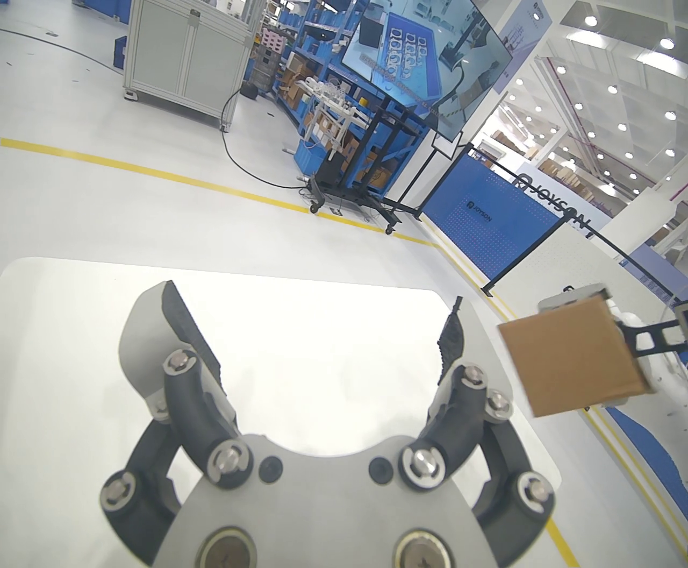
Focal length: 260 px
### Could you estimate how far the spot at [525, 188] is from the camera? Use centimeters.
282.3 cm

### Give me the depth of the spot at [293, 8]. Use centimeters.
484.9 cm

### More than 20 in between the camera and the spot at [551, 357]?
no

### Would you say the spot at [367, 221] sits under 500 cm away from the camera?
yes

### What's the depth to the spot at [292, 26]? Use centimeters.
471.4 cm

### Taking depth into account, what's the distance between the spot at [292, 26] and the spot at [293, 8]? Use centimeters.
61.1 cm

